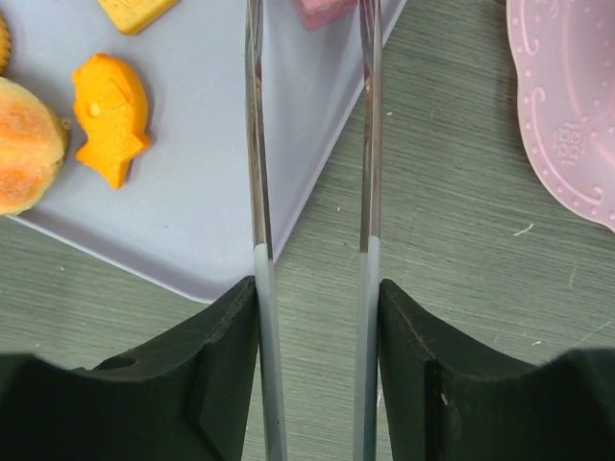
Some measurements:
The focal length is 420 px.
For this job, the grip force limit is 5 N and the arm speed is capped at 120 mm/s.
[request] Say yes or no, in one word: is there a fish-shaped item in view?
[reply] Yes
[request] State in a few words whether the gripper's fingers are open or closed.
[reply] Open, with fingers apart
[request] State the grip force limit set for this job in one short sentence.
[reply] The grip force limit is 5 N.
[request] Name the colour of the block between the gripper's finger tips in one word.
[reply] Pink
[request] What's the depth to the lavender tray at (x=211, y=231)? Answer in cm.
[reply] About 23.4 cm.
